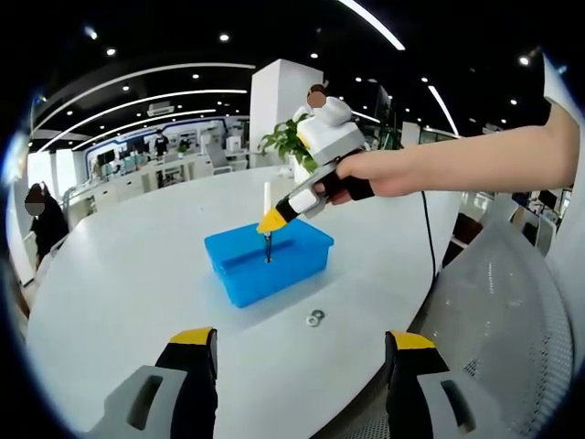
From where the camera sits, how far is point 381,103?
4.484 ft

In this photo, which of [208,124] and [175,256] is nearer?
[175,256]

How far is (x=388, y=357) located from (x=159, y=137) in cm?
552.0

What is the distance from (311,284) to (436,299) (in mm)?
204

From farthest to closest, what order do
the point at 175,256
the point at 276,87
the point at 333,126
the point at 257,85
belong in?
the point at 257,85
the point at 276,87
the point at 175,256
the point at 333,126

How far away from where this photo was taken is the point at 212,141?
2.455 metres

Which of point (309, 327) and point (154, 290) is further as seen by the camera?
point (154, 290)

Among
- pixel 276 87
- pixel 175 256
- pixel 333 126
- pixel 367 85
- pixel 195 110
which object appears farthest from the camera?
pixel 195 110

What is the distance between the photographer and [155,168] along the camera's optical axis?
6.769ft

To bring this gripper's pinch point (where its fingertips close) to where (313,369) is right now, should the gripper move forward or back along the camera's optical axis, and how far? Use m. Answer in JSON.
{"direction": "forward", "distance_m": 0.047}

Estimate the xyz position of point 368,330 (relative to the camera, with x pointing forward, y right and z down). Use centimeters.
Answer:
(20.5, 7.9, 11.2)

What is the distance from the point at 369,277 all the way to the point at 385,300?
0.052m

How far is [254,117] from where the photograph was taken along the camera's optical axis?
283.7 cm

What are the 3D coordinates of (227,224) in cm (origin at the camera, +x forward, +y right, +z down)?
(44.3, -18.5, -3.3)

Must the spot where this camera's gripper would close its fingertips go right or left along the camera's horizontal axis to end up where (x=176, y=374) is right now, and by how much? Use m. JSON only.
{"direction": "left", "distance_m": 0.055}

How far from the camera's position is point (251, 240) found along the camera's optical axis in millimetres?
324

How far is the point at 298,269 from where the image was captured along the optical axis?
265 millimetres

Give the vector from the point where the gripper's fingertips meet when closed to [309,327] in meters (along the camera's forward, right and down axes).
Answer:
(0.094, 0.004, 0.047)

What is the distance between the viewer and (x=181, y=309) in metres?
0.212

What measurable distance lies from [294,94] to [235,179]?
2529mm

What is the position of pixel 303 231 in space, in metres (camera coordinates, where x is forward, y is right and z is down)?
(0.342, 0.000, -0.011)

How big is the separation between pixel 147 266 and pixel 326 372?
0.353 m

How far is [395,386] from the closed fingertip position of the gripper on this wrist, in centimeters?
6.9

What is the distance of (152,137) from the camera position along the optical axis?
3225 mm

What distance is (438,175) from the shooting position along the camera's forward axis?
0.166 meters

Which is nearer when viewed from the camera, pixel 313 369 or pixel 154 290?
pixel 313 369

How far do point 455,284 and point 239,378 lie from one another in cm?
35.1
